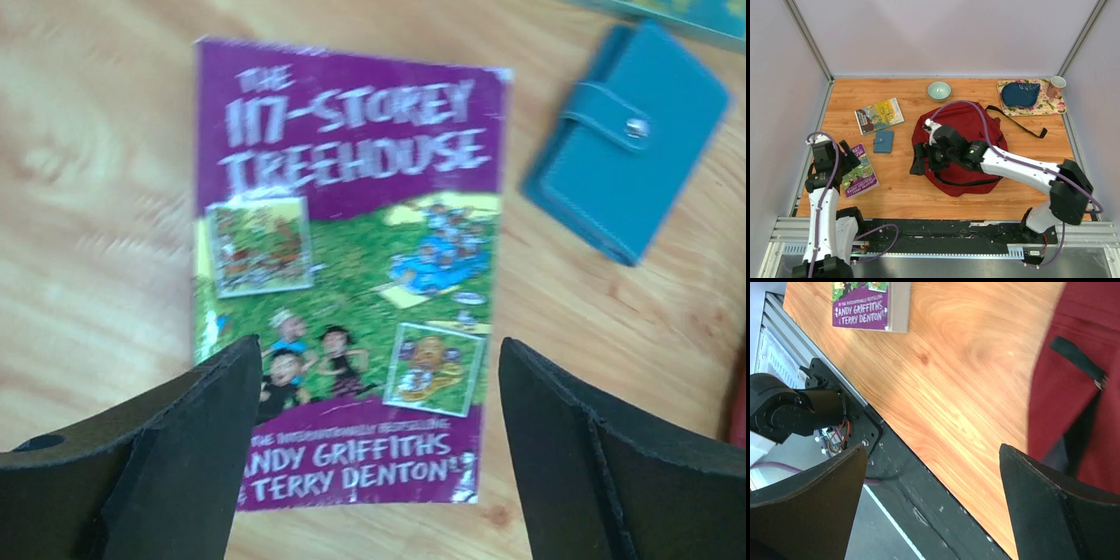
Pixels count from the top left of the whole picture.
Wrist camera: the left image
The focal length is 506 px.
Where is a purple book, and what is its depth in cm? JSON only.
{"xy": [349, 234], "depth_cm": 21.4}
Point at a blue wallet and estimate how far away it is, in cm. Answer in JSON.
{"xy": [628, 140], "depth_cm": 24.8}
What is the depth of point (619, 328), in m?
0.28
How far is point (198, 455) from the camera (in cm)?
9.7
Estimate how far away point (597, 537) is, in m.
0.08
